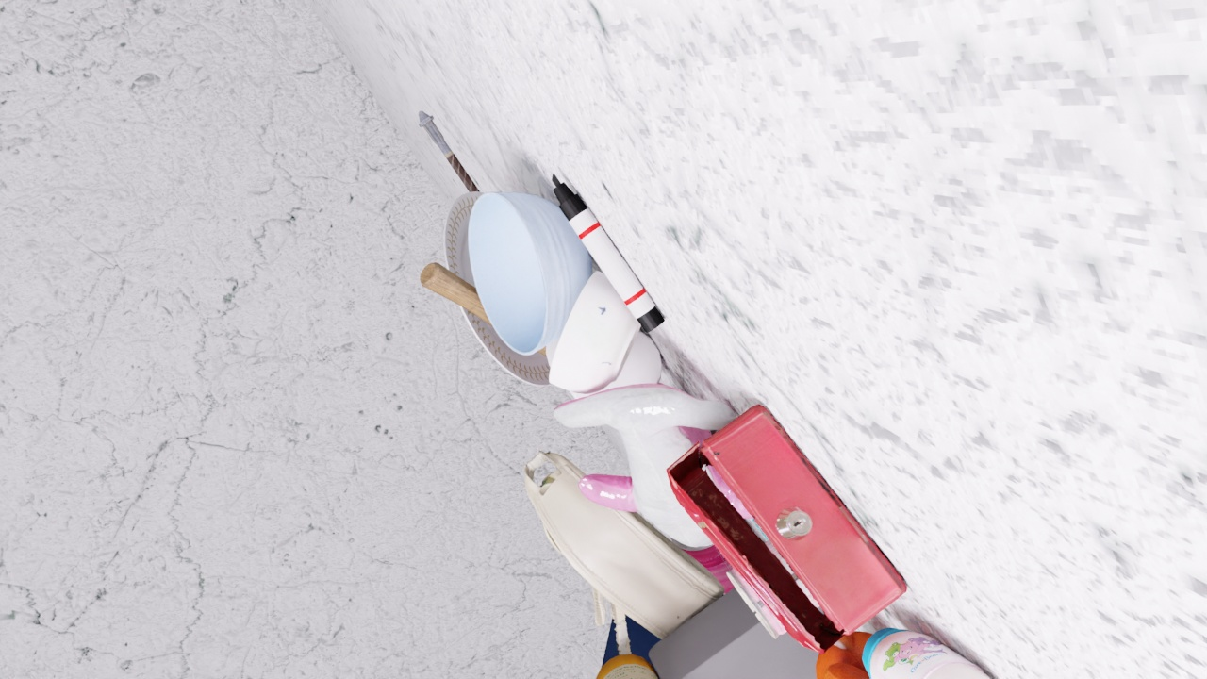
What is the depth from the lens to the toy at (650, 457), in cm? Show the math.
Edges: (553, 416), (735, 416)
Real size parallel to the image plane ≈ 16.7 cm
Size in the image = 735 − 553 = 182 px
Focal length ≈ 870 px
Depth = focal length × real size / size in the image = 870 × 16.7 / 182 = 79.8 cm
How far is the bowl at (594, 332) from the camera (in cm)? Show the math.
Edges: (605, 276), (550, 383)
Real size parallel to the image plane ≈ 10.3 cm
Size in the image = √((605 − 550)² + (383 − 276)²) = 120 px
Depth = focal length × real size / size in the image = 870 × 10.3 / 120 = 74.7 cm
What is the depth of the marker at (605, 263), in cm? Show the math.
Edges: (552, 176), (655, 327)
Real size parallel to the image plane ≈ 14.6 cm
Size in the image = √((655 − 552)² + (327 − 176)²) = 183 px
Depth = focal length × real size / size in the image = 870 × 14.6 / 183 = 69.4 cm
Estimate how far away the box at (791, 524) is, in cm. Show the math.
Edges: (709, 437), (861, 626)
Real size parallel to the image plane ≈ 17.1 cm
Size in the image = √((861 − 709)² + (626 − 437)²) = 243 px
Depth = focal length × real size / size in the image = 870 × 17.1 / 243 = 61.2 cm
